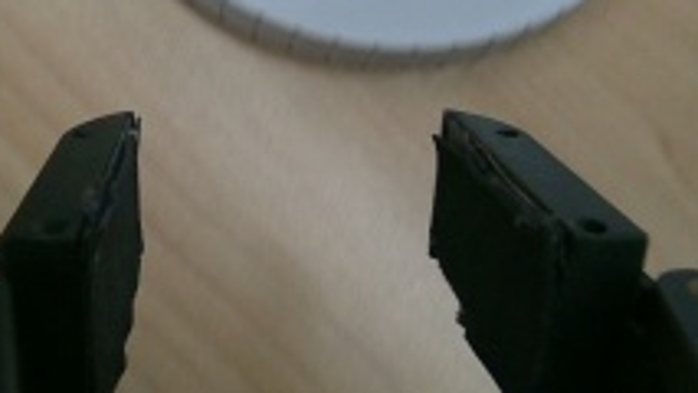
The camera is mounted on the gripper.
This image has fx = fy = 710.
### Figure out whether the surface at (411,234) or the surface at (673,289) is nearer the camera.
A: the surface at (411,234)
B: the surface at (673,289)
B

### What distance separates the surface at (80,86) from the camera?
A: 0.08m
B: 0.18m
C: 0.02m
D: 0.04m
B

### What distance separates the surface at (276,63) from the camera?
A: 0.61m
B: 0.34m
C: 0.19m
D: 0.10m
C

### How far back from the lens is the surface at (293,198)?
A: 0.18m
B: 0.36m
A

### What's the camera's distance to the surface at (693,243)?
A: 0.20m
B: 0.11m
A

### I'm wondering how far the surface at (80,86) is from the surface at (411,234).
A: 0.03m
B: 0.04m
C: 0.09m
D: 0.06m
C

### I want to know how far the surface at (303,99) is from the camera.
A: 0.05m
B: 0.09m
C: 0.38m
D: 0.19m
D

